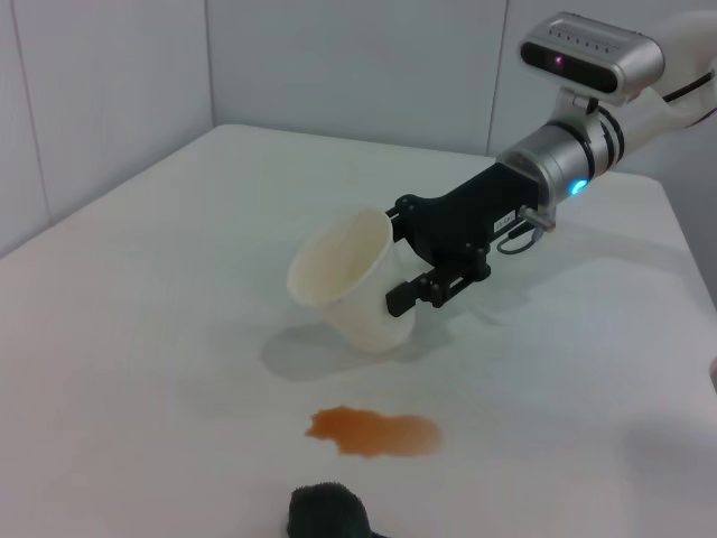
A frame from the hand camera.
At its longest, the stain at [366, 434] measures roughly 0.08 metres.
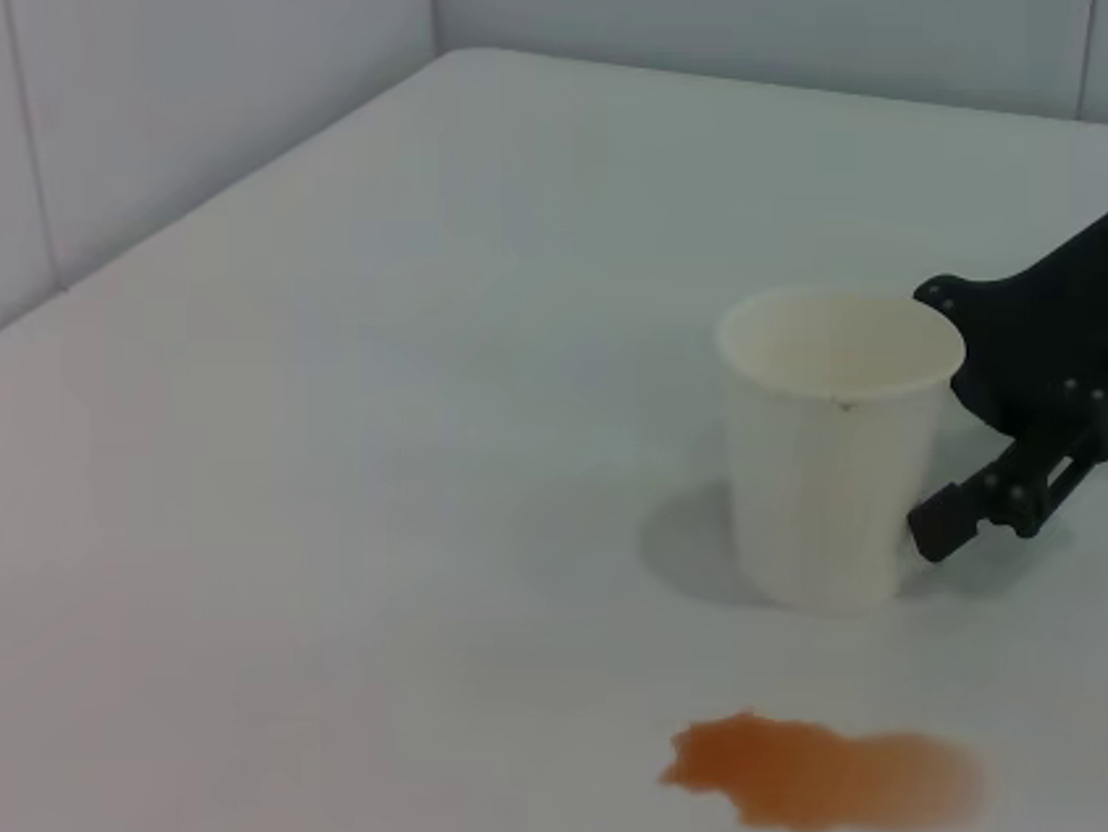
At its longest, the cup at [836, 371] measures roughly 0.10 metres.
